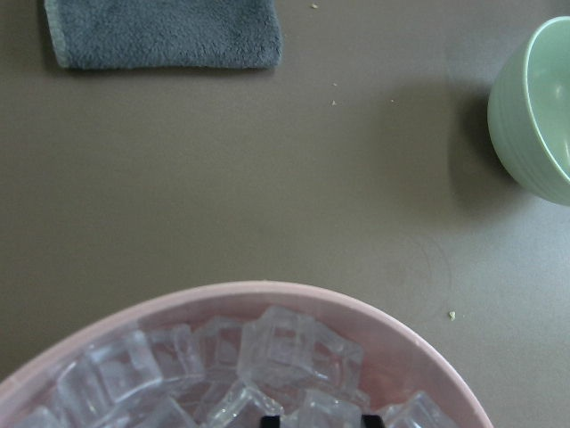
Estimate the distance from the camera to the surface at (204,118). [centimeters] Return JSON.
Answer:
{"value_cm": 23.4}
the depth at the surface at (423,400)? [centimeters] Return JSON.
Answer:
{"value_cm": 15.7}
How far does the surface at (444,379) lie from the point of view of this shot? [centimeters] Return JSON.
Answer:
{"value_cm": 14.7}
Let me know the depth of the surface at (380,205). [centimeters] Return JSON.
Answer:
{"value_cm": 26.5}
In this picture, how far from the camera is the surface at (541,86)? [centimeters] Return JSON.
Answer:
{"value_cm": 31.5}
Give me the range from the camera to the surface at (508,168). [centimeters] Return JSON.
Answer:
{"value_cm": 28.4}
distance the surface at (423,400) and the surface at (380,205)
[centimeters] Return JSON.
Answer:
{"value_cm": 13.3}
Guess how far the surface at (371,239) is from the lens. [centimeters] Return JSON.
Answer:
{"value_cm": 25.8}
